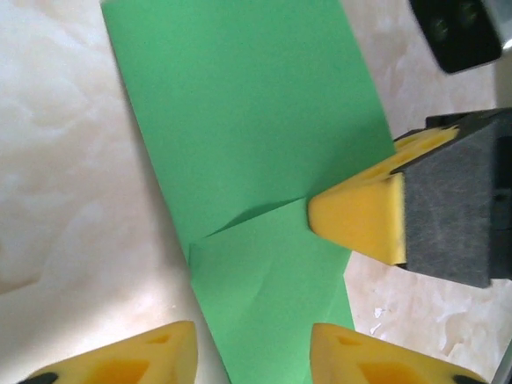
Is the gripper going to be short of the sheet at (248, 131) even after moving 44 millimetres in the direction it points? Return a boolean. True
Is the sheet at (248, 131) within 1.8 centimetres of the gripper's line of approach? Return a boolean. False
